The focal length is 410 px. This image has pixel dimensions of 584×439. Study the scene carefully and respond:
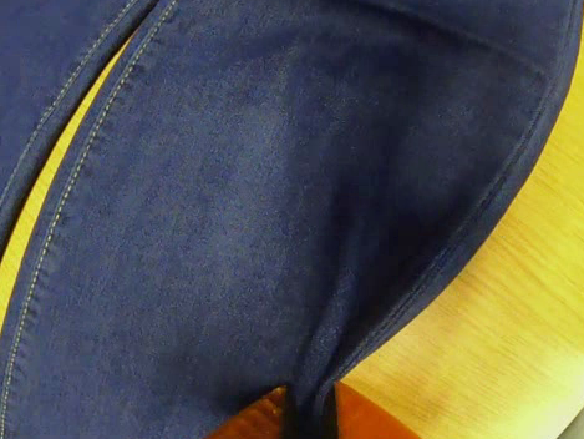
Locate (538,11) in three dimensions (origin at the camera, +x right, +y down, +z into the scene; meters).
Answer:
(0.109, -0.109, 0.132)

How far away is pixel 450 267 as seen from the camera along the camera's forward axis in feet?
0.412

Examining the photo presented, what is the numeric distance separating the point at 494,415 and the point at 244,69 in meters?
0.179

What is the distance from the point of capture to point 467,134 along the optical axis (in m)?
0.131

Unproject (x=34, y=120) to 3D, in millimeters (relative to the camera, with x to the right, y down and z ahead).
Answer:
(-128, -57, 162)

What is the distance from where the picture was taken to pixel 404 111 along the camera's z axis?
13.6 centimetres

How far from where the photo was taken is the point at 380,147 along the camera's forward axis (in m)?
0.135

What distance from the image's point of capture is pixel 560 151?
128 mm

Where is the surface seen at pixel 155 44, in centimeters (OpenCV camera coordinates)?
(-6.3, -9.0, 15.7)

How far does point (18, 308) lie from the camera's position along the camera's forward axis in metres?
0.146

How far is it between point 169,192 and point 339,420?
4.20 inches

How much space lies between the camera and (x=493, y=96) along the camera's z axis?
5.17 inches

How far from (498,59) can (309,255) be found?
0.116 metres

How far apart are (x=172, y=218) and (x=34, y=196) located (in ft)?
0.259

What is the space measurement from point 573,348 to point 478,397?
0.042 m

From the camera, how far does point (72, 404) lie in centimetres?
13.4

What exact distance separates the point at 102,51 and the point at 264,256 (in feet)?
0.455

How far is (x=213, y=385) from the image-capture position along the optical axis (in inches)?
5.10
